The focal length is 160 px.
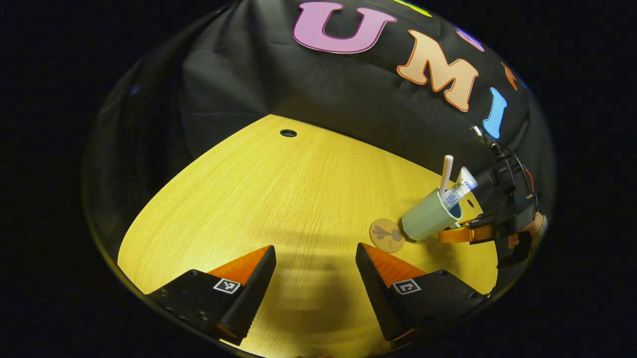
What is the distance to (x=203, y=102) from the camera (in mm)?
415

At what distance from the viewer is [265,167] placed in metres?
0.32

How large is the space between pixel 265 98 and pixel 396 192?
55.4cm

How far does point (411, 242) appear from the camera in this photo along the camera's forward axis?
27.0 centimetres

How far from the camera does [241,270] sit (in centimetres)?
8.9

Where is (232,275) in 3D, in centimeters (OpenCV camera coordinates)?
(-6.0, 7.3, 8.1)

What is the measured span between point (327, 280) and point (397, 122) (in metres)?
0.56

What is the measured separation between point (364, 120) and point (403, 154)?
0.23m

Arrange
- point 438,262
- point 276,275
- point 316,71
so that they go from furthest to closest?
point 316,71, point 438,262, point 276,275

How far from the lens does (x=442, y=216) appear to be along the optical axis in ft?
0.65

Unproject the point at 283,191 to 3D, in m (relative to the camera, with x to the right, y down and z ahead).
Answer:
(-0.063, 0.018, 0.284)

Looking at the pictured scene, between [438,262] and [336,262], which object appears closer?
[336,262]

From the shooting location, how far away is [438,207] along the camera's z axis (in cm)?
20.5

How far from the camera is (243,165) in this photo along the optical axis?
0.990ft

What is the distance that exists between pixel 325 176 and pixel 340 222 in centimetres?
13.0

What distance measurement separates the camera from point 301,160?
37.4cm

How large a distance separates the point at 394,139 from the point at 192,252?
2.199ft

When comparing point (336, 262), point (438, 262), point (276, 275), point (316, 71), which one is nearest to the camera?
point (276, 275)

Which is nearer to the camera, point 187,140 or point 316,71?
point 316,71

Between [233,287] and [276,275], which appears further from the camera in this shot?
[276,275]

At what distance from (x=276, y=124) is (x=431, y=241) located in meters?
0.59

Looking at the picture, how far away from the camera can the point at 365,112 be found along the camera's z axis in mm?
476

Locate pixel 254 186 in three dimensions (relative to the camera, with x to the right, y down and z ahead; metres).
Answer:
(-0.116, 0.007, 0.272)
